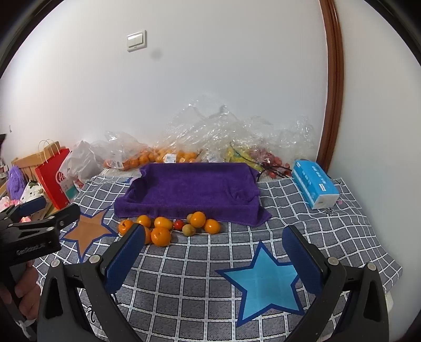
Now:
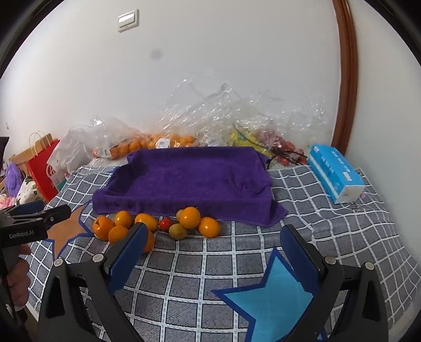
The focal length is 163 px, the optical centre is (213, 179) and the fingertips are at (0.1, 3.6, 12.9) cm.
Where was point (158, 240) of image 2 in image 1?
[173, 237]
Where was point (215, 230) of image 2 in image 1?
[217, 229]
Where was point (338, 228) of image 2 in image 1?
[311, 228]
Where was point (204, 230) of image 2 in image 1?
[208, 228]
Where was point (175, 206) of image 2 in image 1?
[185, 211]
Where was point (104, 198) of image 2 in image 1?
[126, 205]
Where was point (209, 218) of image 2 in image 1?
[212, 220]
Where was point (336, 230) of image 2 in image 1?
[309, 229]
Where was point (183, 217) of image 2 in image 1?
[192, 219]
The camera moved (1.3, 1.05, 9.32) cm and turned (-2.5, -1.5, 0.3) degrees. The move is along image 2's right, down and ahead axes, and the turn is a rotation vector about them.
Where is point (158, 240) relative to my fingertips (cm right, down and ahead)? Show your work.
Match in image 1: (173, 237)
Lens distortion: too large to triangulate
Depth ≈ 23.8 cm
Right of the camera ≈ -8.9 cm
Down from the camera ≈ 9.9 cm
From the fingertips = (right, down, depth) − fingertips = (-8.9, 9.9, 23.8) − (0.1, 3.6, 12.9) = (-9.0, 6.3, 10.9) cm
Is that point where the fingertips would close? no
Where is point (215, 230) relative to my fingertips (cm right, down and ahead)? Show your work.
Match in image 1: (217, 229)
Lens distortion: too large to triangulate
Depth ≈ 23.5 cm
Right of the camera ≈ 0.3 cm
Down from the camera ≈ 7.8 cm
From the fingertips = (right, down, depth) − fingertips = (0.3, 7.8, 23.5) − (0.1, 3.6, 12.9) = (0.2, 4.2, 10.6) cm
Is that point where the fingertips would close? no
